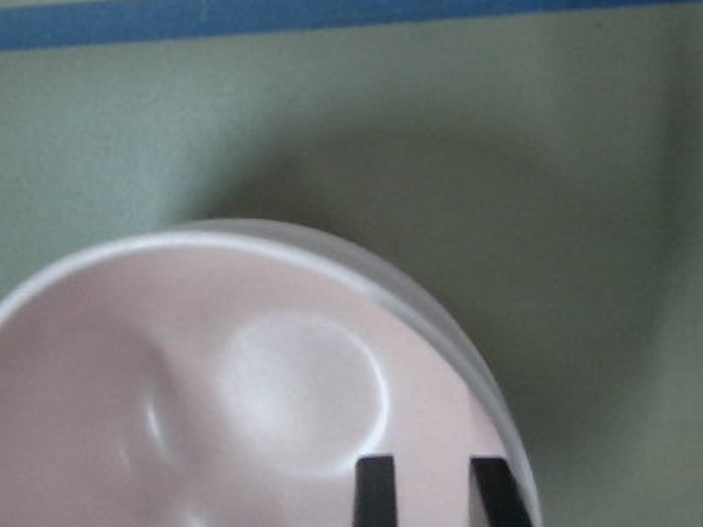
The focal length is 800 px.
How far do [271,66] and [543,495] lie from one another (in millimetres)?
127

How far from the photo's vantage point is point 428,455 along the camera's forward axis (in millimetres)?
195

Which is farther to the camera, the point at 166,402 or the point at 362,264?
the point at 166,402

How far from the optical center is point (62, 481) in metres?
0.187

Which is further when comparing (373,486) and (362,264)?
(362,264)

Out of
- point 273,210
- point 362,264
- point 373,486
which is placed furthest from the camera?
point 273,210

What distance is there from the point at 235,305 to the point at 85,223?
1.86 inches

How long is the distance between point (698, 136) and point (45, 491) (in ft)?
0.535

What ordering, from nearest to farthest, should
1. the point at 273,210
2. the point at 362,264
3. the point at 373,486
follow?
the point at 373,486
the point at 362,264
the point at 273,210

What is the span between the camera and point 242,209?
19.6 centimetres

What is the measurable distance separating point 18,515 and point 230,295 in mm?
65

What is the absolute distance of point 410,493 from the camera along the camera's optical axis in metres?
0.198

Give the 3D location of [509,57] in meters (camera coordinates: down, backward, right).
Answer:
(-0.044, -0.169, 0.034)

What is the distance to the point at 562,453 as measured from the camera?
20.1 centimetres

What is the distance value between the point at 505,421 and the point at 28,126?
135 millimetres

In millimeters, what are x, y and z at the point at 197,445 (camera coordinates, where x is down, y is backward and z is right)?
(46, -208, -39)

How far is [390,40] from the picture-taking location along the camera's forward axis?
0.173 m

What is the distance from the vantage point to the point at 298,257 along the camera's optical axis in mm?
159

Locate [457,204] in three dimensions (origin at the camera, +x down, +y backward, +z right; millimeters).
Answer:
(-14, -184, 24)

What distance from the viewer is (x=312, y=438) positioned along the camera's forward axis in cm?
20.6

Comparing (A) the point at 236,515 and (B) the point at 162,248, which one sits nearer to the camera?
(B) the point at 162,248

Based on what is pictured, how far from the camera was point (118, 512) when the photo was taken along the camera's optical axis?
0.646ft

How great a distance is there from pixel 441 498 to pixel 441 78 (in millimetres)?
99
